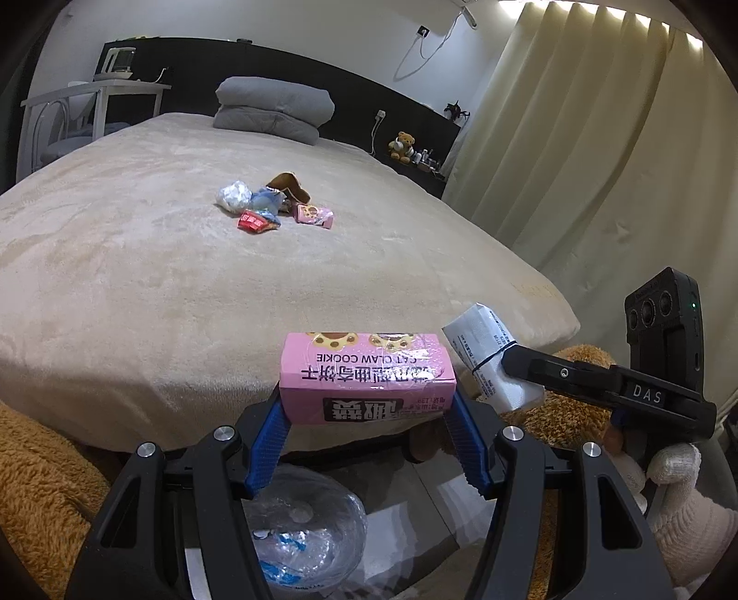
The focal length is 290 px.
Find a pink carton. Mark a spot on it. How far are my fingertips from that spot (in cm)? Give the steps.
Where the fingertips would meet: pixel (370, 382), depth: about 13.1 cm
Pink carton: pixel (344, 378), depth: about 9.7 cm
Forward = object depth - fingertip depth = 9.7 - 13.1 = -3.4 cm
Right of the fingertips: about -0.9 cm
Down from the fingertips: about -1.1 cm
Total distance = sqrt(forward^2 + right^2 + down^2) = sqrt((-3.4)^2 + (-0.9)^2 + (-1.1)^2) = 3.7 cm
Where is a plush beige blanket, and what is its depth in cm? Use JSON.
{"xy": [147, 317], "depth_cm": 19.1}
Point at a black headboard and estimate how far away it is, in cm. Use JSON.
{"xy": [357, 99], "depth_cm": 171.2}
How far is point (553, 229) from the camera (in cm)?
125.2
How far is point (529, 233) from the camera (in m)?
1.433
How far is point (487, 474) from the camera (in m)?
0.063
